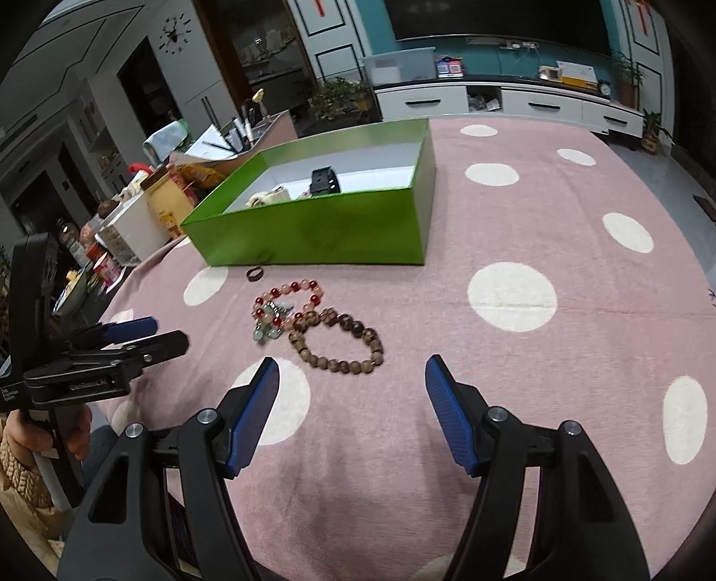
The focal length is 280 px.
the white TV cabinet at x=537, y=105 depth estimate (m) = 1.151
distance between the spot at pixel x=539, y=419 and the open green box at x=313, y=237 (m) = 0.221
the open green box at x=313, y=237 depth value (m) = 0.237
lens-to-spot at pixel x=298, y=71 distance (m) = 2.957
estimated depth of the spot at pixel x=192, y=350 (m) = 0.235
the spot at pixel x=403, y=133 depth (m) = 0.320
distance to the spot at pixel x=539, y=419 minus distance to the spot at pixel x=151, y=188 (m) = -0.243
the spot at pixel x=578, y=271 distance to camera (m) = 0.174
